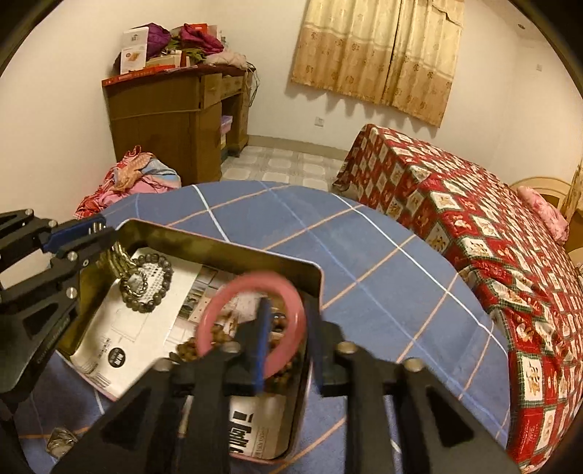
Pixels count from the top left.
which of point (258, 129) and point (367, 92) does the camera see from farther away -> point (258, 129)
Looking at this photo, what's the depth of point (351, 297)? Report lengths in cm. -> 21.8 cm
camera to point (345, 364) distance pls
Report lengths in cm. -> 6.7 cm
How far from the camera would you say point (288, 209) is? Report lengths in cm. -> 29.7 cm
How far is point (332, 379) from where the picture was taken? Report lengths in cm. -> 6.2 cm
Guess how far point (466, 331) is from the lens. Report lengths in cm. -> 18.5 cm
